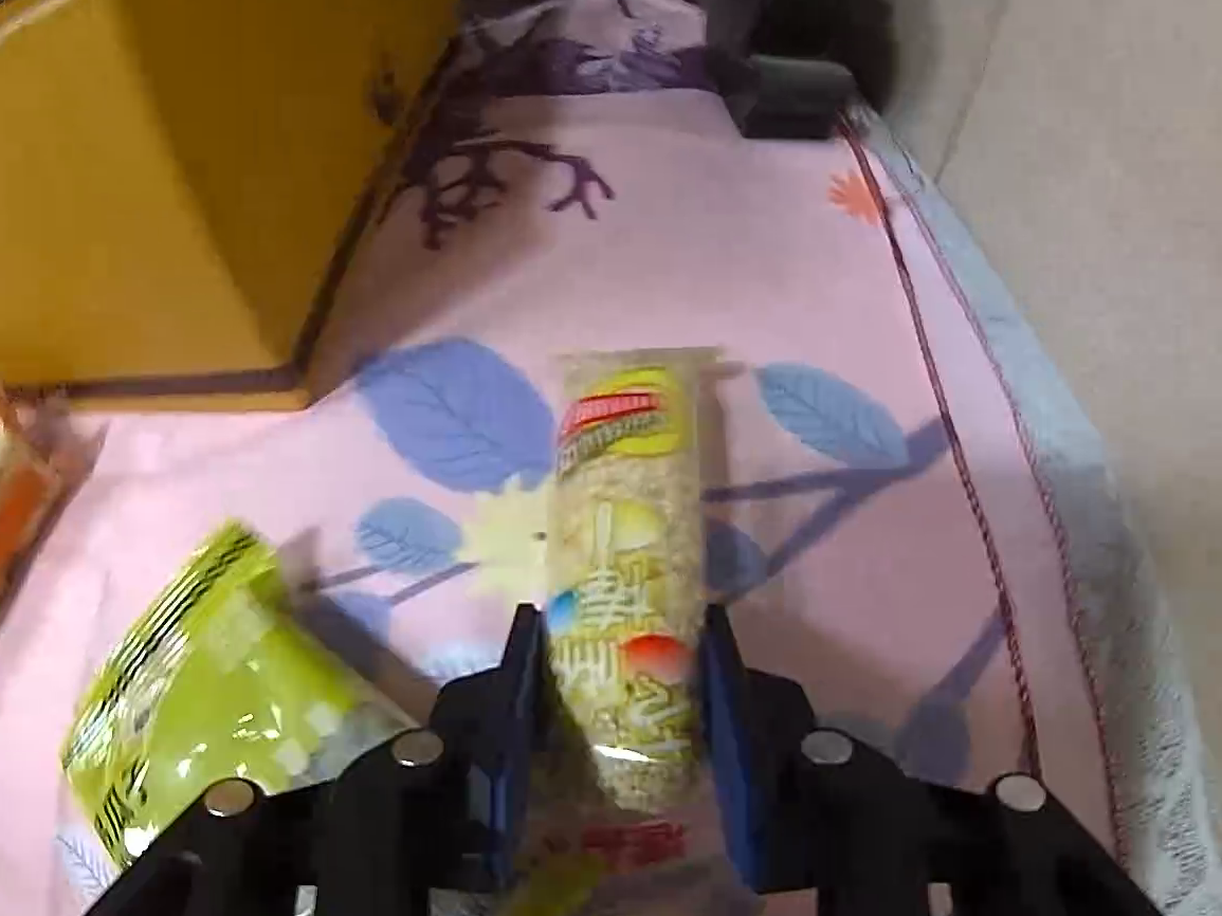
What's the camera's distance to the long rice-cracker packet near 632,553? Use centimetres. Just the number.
11.2
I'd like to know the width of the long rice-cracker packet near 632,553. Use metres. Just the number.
0.029
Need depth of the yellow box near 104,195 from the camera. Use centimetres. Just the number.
8.6
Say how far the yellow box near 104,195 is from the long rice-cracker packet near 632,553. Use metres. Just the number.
0.124
